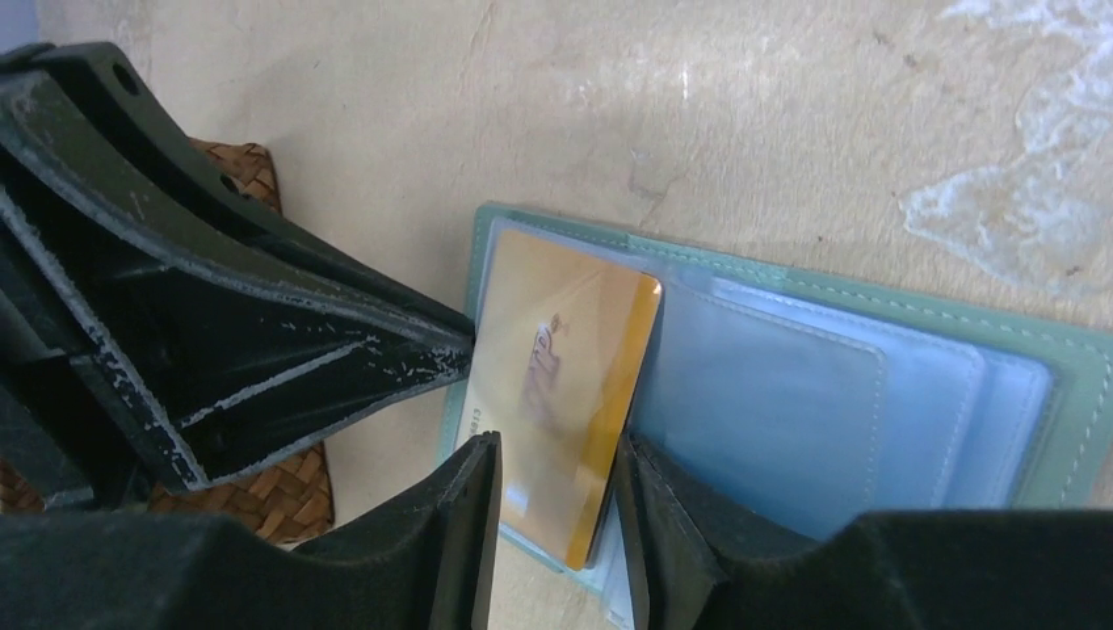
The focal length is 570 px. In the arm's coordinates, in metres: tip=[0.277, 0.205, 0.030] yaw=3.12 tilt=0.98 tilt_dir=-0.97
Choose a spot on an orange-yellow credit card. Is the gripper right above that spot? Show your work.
Orange-yellow credit card: pixel (570, 305)
Going straight down, the gripper lands at: (584, 454)
Error right in the image ~ -0.003 m
Error up in the image ~ 0.040 m
Image right, in the arm's axes = (cos(yaw), sin(yaw)) = (cos(3.12), sin(3.12)) = (-1.000, 0.022)
Image up, in the arm's axes = (-sin(yaw), cos(yaw)) = (-0.022, -1.000)
Move = error right * image right + error up * image up = -0.003 * (-1.000, 0.022) + 0.040 * (-0.022, -1.000) = (0.002, -0.040) m
Goal = tip + move = (0.277, 0.205) + (0.002, -0.040) = (0.279, 0.165) m
Length of the move = sqrt(0.002**2 + (-0.040)**2) = 0.040 m
Lined up (within 0.02 m)? 0.040 >= 0.02, so no
